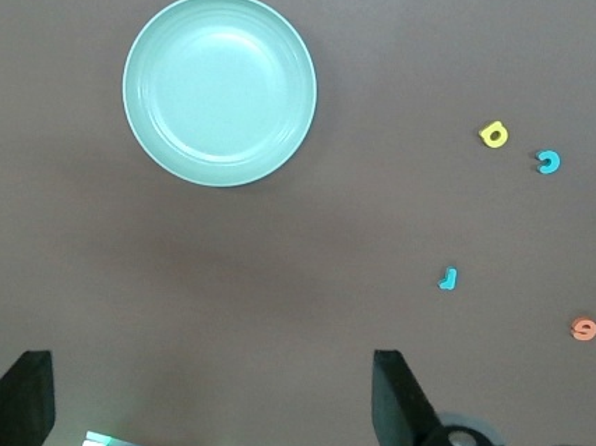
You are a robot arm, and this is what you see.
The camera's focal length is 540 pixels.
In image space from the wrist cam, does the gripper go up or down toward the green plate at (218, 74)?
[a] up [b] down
[a]
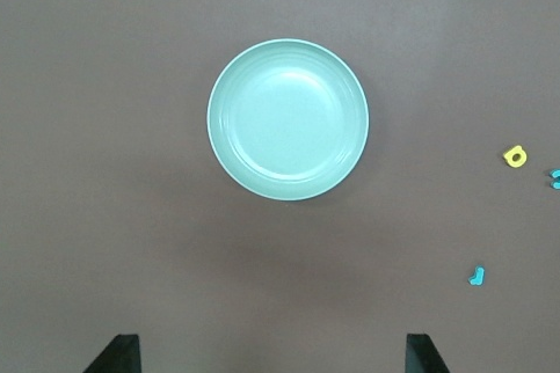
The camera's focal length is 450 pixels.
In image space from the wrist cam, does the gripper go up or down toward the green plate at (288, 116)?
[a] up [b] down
[a]
